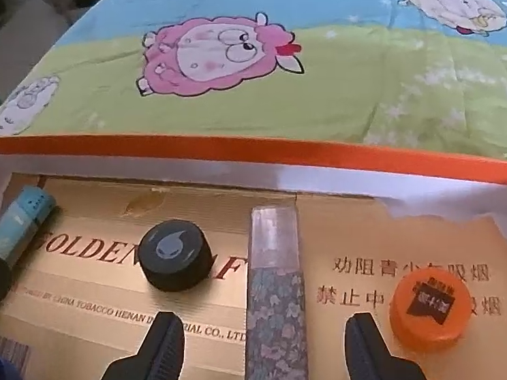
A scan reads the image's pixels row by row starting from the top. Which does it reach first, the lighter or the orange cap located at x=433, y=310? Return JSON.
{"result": "the lighter"}

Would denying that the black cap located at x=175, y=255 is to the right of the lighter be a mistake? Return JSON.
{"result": "yes"}

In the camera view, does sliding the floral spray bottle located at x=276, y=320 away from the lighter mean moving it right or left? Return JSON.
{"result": "right"}

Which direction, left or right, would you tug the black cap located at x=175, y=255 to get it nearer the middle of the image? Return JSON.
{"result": "right"}

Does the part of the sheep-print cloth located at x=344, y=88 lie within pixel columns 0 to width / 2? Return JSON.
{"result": "no"}

